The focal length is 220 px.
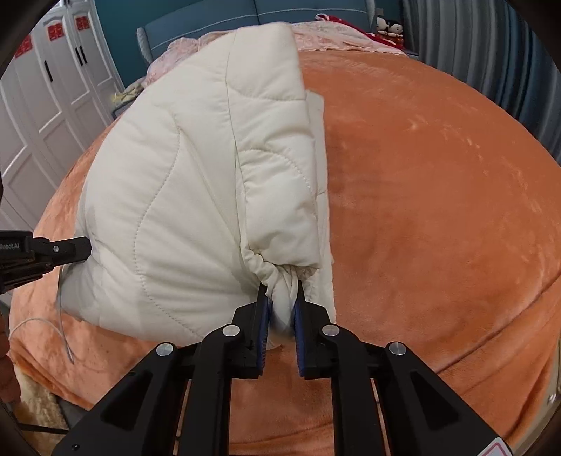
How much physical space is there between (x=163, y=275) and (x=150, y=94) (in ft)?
0.560

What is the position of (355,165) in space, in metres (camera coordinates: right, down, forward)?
(0.082, -0.079, 0.226)

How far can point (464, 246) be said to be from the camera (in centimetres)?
14.7

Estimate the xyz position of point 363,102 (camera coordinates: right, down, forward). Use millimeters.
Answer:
(159, -262, 348)

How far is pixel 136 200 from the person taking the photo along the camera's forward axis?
122 millimetres

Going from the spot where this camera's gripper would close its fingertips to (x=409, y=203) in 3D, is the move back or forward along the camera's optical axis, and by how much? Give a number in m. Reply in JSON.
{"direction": "forward", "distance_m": 0.055}

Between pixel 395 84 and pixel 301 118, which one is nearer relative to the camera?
pixel 301 118

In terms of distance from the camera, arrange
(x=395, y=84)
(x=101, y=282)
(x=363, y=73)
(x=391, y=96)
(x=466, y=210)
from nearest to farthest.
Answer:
(x=101, y=282)
(x=466, y=210)
(x=391, y=96)
(x=395, y=84)
(x=363, y=73)

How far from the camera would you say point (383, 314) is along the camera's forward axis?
0.432 ft

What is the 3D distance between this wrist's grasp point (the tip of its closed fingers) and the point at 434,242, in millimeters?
137

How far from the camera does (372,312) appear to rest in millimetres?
134

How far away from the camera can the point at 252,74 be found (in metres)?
0.128

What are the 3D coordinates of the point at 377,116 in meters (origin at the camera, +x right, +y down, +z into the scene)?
(0.160, -0.201, 0.302)

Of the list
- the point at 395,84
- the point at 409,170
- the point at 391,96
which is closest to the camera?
the point at 409,170

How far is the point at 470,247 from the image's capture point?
0.476 ft

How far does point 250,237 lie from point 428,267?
0.139 meters

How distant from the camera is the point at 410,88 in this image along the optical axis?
41.1 centimetres

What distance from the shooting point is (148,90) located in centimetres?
15.3

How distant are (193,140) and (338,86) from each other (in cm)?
46.2

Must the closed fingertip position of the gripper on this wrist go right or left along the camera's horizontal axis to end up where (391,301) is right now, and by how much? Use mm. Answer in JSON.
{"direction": "right", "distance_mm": 76}

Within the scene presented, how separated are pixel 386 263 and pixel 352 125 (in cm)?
23.2

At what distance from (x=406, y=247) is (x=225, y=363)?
0.518 feet

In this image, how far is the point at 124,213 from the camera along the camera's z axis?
0.399 feet

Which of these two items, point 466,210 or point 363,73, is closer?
point 466,210

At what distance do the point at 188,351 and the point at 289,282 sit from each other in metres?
0.064

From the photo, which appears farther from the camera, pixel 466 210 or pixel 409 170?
pixel 409 170

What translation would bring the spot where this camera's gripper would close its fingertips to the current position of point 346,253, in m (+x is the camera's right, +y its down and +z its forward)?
(0.049, -0.023, 0.036)
